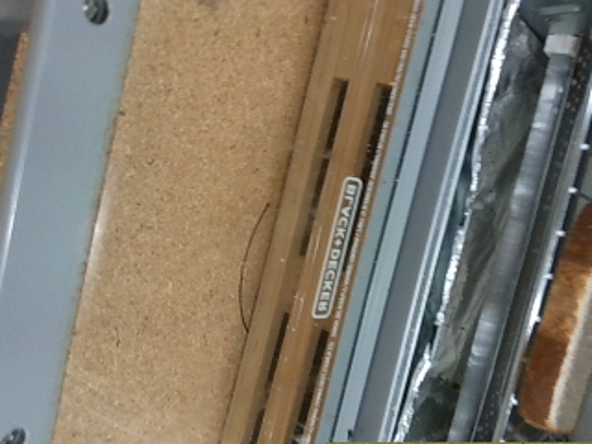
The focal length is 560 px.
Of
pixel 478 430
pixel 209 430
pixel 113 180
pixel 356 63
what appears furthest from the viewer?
pixel 478 430

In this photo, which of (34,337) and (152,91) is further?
(152,91)

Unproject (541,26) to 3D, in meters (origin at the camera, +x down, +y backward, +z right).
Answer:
(-0.109, -0.324, 0.134)

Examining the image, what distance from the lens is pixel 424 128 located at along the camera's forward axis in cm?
25.2

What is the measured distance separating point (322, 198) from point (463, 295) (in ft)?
0.432

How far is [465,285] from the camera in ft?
1.168

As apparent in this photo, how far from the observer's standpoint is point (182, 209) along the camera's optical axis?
0.246 metres

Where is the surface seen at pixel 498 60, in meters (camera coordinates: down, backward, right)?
(-0.070, -0.251, 0.086)

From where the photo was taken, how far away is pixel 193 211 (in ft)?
0.824

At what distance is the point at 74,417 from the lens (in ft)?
0.752

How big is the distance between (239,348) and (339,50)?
0.533 ft

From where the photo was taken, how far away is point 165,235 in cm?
24.2

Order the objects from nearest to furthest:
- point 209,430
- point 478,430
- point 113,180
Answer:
point 113,180 → point 209,430 → point 478,430

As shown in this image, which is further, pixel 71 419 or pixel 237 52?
pixel 237 52

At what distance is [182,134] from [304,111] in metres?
0.078

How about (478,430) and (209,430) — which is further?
(478,430)

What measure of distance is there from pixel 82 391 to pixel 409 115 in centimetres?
17.7

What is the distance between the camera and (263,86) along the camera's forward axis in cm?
26.6

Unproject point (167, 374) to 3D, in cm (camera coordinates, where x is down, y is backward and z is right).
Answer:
(7.2, -26.4, -6.4)

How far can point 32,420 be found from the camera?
135 mm

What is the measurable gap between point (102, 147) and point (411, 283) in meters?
0.163

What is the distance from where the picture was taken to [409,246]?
260 mm

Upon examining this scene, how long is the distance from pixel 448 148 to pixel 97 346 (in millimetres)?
171
